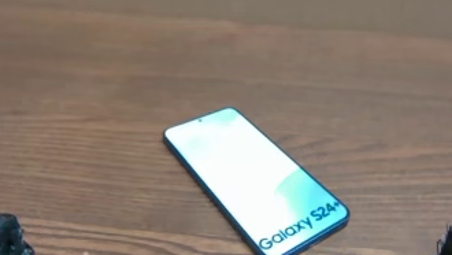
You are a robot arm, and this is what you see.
Moving straight along its axis, the tool tip reaches the level of the phone after 0.170 m.
To line the gripper up with the phone, it needs to move 0.029 m to the right.
